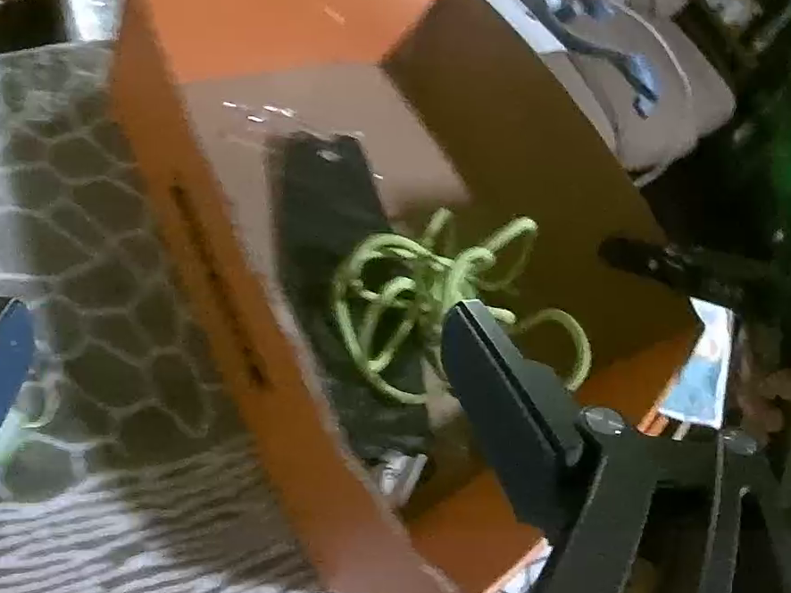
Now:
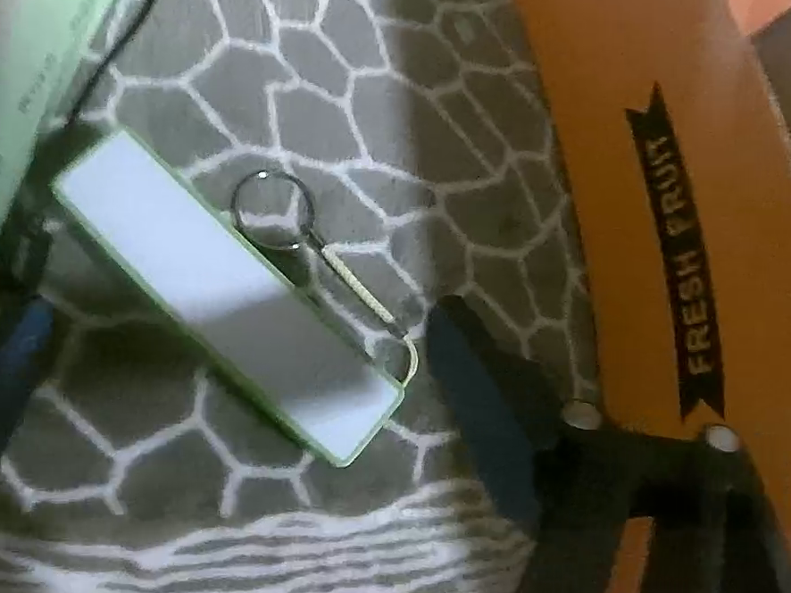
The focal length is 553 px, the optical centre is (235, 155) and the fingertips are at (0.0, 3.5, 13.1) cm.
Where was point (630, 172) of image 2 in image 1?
[183, 232]
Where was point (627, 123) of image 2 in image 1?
[173, 198]
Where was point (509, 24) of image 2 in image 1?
[110, 135]
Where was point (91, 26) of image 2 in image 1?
out of view
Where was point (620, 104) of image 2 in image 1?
[168, 185]
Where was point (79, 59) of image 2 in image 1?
out of view
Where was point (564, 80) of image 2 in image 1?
[147, 170]
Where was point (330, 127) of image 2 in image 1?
out of view
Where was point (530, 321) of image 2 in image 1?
[146, 352]
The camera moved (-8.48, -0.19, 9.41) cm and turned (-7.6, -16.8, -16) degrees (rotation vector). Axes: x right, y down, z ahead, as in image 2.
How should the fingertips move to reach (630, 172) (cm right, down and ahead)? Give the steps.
Match in image 1: (183, 232)
Lens distortion: too large to triangulate
Depth by eye ~ 14.6 cm
Right of the camera ~ 12.9 cm
Down from the camera ~ 0.6 cm
Offset = (right, down, depth) - fingertips = (12.9, 0.6, 14.6) - (0.0, 3.5, 13.1) = (12.9, -2.9, 1.5) cm
Would the fingertips close on that exact spot? no
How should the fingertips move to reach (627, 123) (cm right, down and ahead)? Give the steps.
Match in image 1: (173, 198)
Lens distortion: too large to triangulate
Depth by eye ~ 14.9 cm
Right of the camera ~ 13.0 cm
Down from the camera ~ -1.1 cm
Offset = (right, down, depth) - fingertips = (13.0, -1.1, 14.9) - (0.0, 3.5, 13.1) = (13.0, -4.6, 1.8) cm
Would the fingertips close on that exact spot? no
